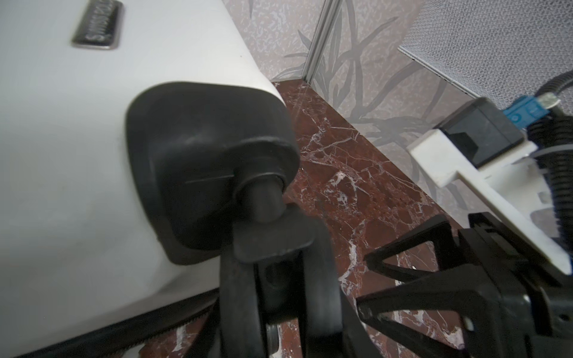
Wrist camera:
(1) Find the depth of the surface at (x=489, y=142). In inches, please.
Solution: 4.4 in
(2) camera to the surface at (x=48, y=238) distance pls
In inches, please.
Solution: 2.5 in
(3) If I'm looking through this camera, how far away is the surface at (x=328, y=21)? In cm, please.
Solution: 58.0 cm
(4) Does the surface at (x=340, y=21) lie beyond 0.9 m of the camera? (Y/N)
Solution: N
